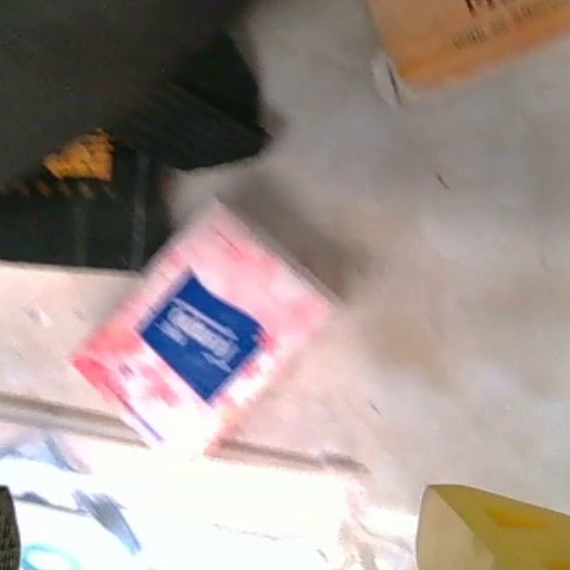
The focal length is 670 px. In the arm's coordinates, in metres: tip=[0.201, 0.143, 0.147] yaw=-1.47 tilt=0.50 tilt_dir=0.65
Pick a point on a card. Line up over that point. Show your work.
Card: at (203, 326)
Going straight down, the gripper lands at: (325, 359)
Gap right in the image ≈ -0.034 m
Gap up in the image ≈ 0.012 m
Image right, in the arm's axes = (cos(yaw), sin(yaw)) = (cos(-1.47), sin(-1.47)) = (0.101, -0.995)
Image up, in the arm's axes = (-sin(yaw), cos(yaw)) = (0.995, 0.101)
Move = gap right * image right + gap up * image up = -0.034 * (0.101, -0.995) + 0.012 * (0.995, 0.101) = (0.009, 0.035) m
Target = tip + move = (0.201, 0.143) + (0.009, 0.035) = (0.210, 0.178) m
Length of the move = sqrt(0.009^2 + 0.035^2) = 0.036 m
Lined up to begin with (within 0.02 m)? 0.036 >= 0.02, so no
